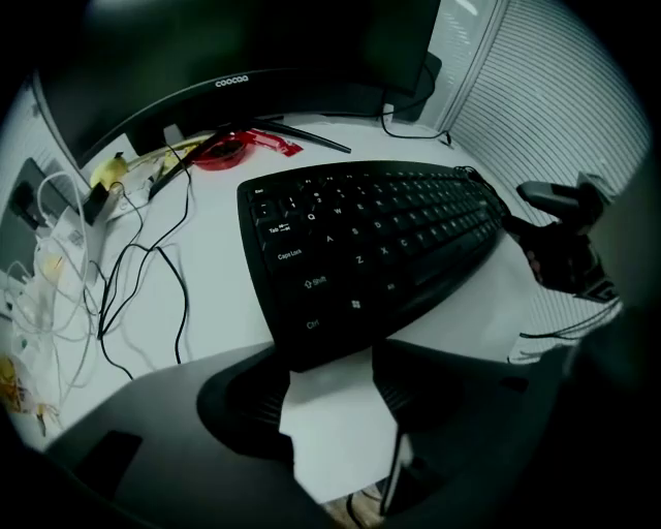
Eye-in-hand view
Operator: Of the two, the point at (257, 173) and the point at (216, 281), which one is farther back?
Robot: the point at (257, 173)
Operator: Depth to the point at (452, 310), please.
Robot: roughly 12.4 centimeters
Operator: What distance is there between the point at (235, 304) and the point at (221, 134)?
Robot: roughly 29.2 centimeters
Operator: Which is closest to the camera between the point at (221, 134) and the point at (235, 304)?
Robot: the point at (235, 304)
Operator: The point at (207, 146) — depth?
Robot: roughly 18.0 centimeters
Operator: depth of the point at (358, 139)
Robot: roughly 25.7 centimeters
